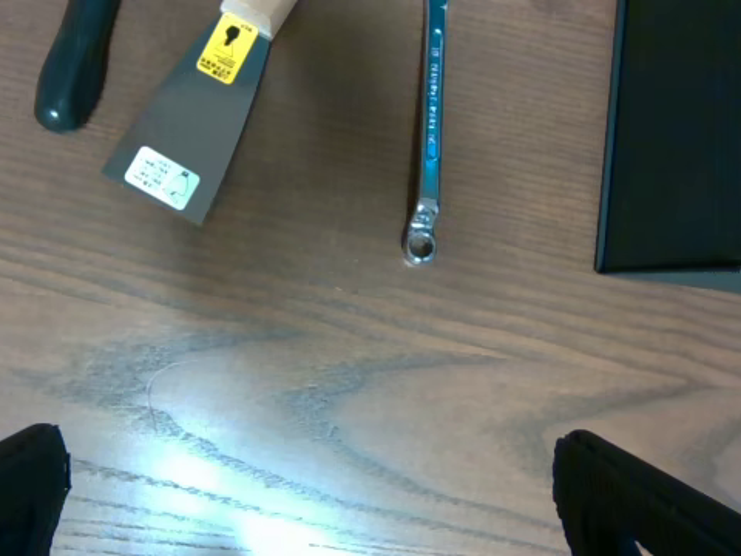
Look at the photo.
Q1. How far to go forward till I'm level with the putty knife at (173, 155) (centimeters)?
A1. 15.8

Q2. If the hand keeps moving straight where it points, how far until the fingertips are level with the wrench (centimeters)?
A2. 15.5

Q3. Estimate how far the putty knife at (173, 155) sits to the left or right of the gripper tips. (in centimeters)
A3. 6.3 left

Q4. Does the end effector have to travel left to line up with the wrench?
A4. No.

Q5. For alignment with the putty knife at (173, 155), how much vertical motion in the tool frame does the gripper need (centimeters)?
A5. 2.2 up

